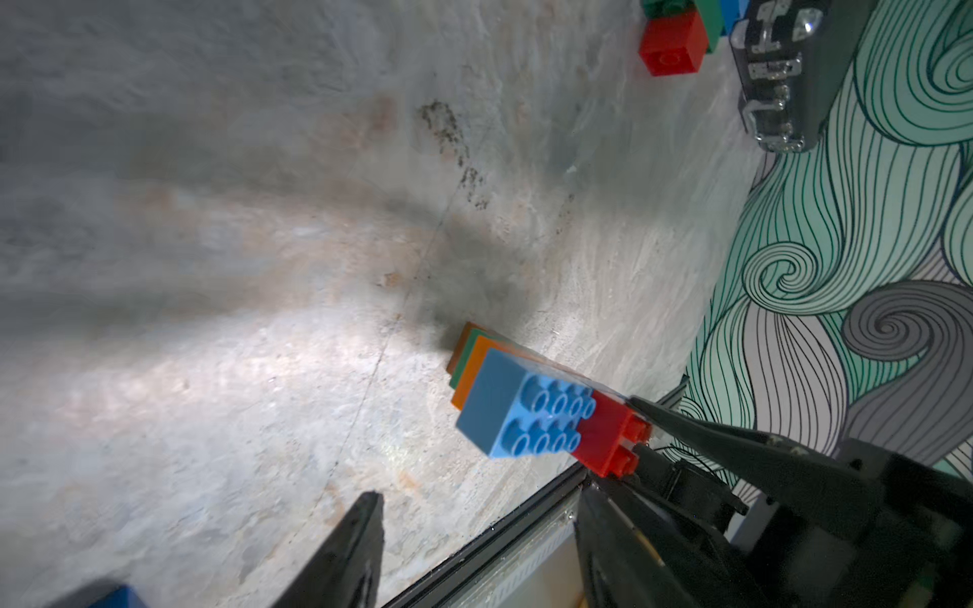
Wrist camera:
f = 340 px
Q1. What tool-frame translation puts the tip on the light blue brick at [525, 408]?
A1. 16 mm right; 4 mm up; 32 mm forward

